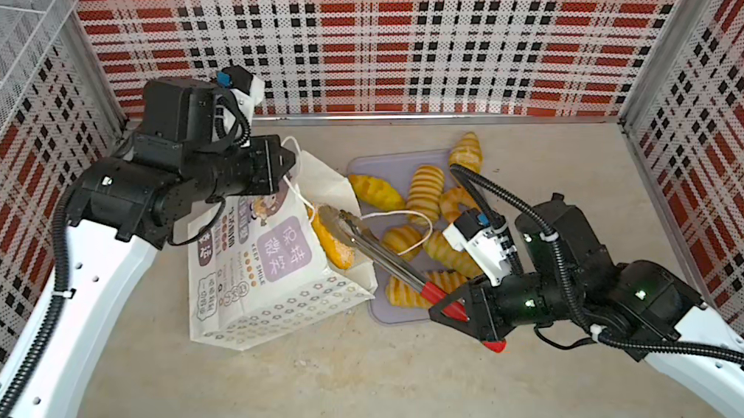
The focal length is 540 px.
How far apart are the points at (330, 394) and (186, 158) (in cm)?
50.2
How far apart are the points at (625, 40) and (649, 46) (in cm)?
5.3
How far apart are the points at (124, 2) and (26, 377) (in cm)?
82.5
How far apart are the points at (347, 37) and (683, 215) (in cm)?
77.1
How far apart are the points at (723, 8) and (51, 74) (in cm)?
124.1
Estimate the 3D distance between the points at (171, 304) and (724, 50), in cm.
108.1
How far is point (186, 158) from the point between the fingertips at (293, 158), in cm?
18.4
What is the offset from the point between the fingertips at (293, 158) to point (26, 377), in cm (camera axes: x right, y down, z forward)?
-16.2, 16.9, -30.1
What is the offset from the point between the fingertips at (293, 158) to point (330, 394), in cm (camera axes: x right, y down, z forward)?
4.2, 36.9, 15.7
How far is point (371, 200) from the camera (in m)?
1.065
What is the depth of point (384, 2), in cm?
106.2
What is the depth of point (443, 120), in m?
1.314
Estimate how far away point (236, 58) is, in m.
1.157
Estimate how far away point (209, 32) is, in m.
1.102
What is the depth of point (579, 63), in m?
1.175
